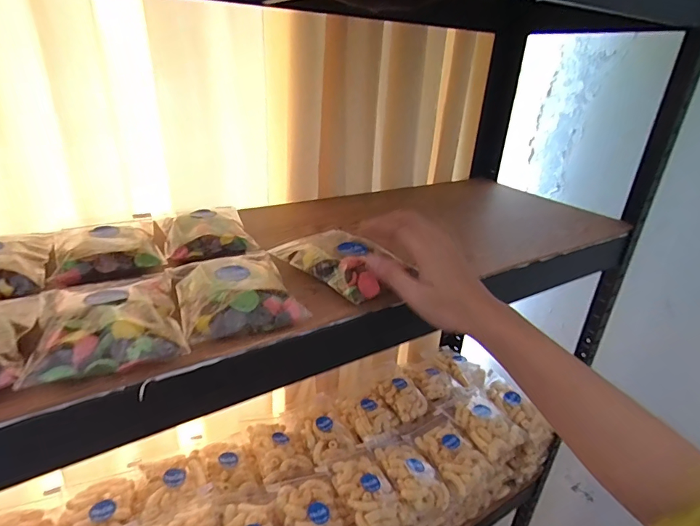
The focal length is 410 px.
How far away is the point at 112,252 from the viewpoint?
0.387 metres

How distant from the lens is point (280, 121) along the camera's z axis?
605 millimetres

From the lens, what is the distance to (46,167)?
483mm

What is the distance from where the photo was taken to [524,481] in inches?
30.83

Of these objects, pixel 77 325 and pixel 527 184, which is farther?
pixel 527 184

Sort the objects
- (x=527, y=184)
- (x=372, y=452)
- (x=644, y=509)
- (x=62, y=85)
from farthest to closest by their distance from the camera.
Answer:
(x=527, y=184)
(x=372, y=452)
(x=62, y=85)
(x=644, y=509)

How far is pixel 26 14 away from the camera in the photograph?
0.422 meters

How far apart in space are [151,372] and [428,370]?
666 millimetres

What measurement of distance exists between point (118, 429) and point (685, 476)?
34.07 inches

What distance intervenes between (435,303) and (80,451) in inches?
30.10

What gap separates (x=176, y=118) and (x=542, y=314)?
2.681ft

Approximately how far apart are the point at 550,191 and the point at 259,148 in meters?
0.606

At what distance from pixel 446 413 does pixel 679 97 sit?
0.580 meters

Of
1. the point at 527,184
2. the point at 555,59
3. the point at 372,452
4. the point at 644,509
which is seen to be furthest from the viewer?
the point at 527,184

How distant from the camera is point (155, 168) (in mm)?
544

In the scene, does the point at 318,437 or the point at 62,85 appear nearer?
the point at 62,85

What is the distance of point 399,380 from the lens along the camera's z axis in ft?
2.594

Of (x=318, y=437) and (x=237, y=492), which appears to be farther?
(x=318, y=437)

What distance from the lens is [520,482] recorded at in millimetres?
784

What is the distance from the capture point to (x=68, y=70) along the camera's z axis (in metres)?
0.465

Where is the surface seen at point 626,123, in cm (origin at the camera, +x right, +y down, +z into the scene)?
(43.9, -22.2, 65.8)

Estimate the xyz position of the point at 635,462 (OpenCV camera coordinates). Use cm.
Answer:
(20.7, 14.5, 30.1)

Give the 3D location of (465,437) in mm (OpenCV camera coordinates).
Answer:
(194, 295, 699)
